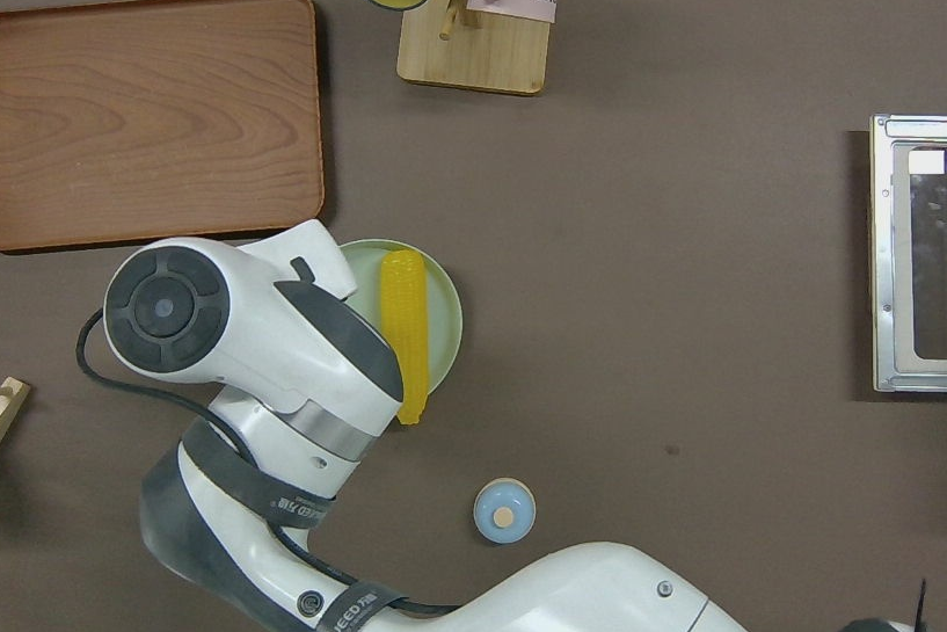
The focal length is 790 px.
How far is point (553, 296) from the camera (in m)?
0.85
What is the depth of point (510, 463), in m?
0.84
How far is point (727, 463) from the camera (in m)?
0.84
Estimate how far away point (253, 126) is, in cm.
85.4
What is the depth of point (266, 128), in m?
0.85
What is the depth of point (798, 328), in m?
0.85
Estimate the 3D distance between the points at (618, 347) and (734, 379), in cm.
12.7
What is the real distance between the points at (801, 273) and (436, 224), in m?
0.40
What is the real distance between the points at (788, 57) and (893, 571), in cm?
55.6
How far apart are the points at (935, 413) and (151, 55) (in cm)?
92.9
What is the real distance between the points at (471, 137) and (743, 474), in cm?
46.5
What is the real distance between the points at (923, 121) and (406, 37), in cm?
55.8
